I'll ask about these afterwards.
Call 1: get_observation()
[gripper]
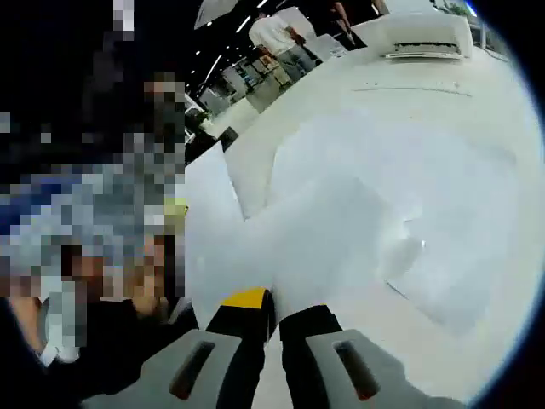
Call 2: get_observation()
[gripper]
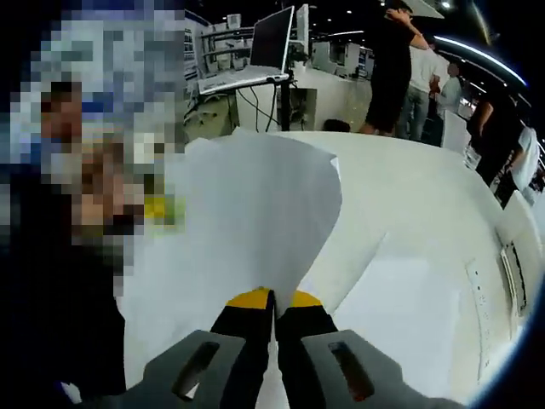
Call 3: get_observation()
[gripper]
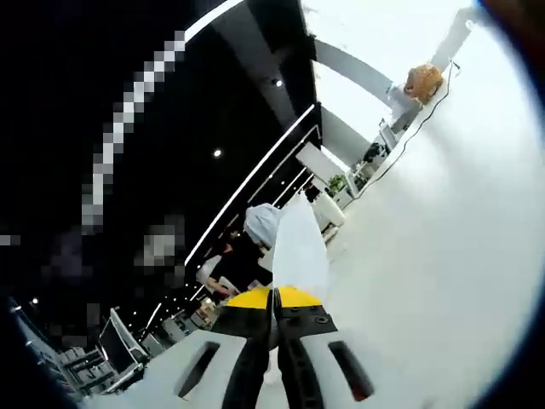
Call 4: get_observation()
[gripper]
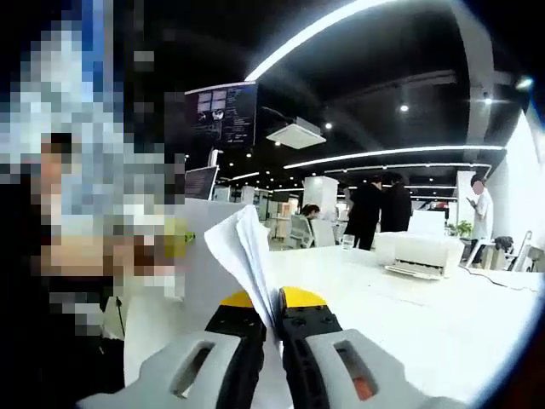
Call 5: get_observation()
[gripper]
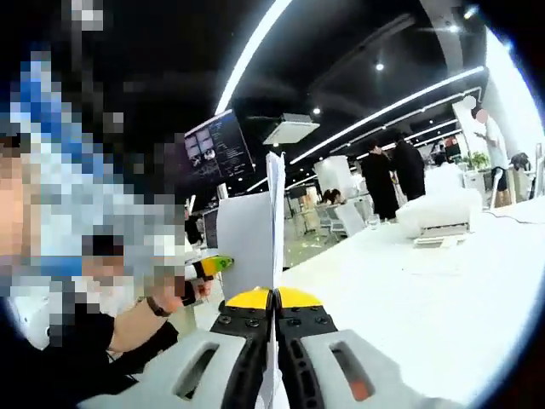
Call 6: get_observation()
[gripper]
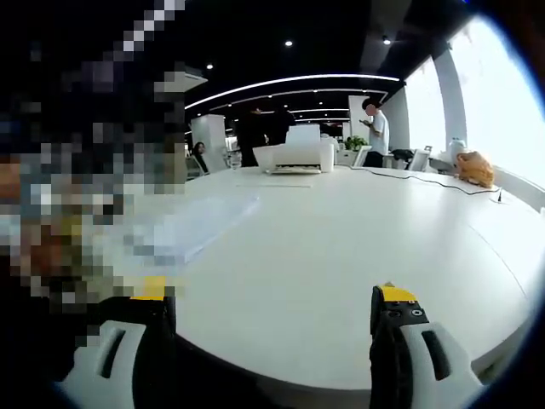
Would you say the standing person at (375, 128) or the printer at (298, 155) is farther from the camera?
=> The standing person
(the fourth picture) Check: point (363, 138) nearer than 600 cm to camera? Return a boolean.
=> True
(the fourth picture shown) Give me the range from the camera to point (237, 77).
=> About 209.3 cm
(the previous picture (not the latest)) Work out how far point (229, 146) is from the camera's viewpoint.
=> About 84.5 cm
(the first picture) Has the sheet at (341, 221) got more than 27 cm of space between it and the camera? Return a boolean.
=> False
